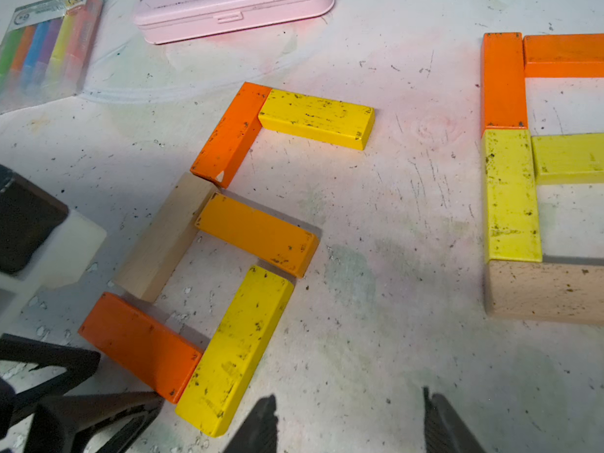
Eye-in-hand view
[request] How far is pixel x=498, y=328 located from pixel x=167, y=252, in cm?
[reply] Approximately 22 centimetres.
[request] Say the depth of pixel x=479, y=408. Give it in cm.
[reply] Approximately 17 centimetres.
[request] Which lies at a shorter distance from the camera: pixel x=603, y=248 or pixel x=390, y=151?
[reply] Pixel x=603, y=248.
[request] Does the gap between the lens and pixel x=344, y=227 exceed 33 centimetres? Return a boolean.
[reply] False
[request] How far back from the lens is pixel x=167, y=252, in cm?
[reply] Approximately 25 centimetres.
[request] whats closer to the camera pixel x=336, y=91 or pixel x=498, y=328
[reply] Pixel x=498, y=328.
